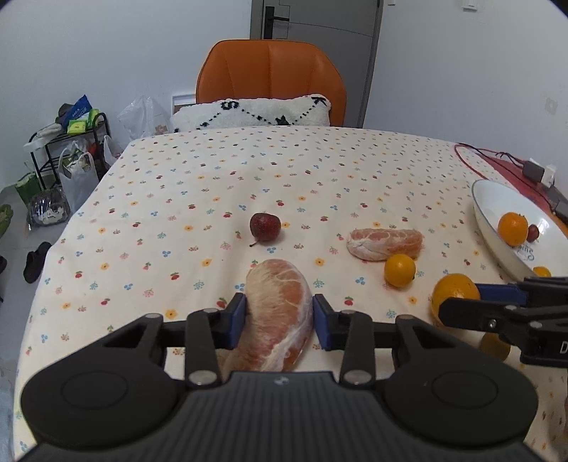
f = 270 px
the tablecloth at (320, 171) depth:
319mm
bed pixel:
not visible
